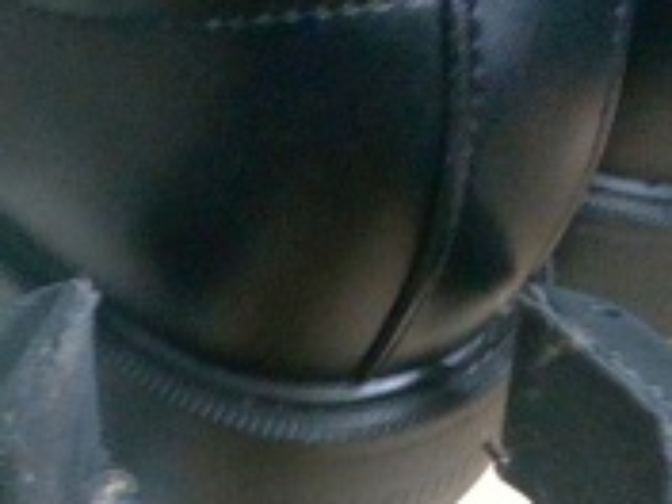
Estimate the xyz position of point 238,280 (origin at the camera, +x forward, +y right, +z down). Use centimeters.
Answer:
(9.2, -1.1, 0.3)

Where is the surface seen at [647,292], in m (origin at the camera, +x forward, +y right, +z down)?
(0.156, 0.055, 0.008)

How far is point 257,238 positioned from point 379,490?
0.03 metres

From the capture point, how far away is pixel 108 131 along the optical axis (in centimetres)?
9.0

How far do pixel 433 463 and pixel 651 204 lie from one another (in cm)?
6.6

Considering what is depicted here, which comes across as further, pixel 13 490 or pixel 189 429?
pixel 189 429

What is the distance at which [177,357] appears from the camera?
0.10m

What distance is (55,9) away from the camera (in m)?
0.09

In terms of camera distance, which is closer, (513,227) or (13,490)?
(13,490)

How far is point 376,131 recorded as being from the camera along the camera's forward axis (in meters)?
0.08

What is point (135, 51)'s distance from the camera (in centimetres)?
8.3

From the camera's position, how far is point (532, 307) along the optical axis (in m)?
0.09

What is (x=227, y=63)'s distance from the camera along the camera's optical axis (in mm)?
83

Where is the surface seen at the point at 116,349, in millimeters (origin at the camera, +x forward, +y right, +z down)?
(99, -27, 12)

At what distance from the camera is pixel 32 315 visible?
8.7 cm

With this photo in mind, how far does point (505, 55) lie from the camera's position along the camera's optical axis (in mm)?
85

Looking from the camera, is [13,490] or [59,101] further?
[59,101]

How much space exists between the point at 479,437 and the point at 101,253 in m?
0.05
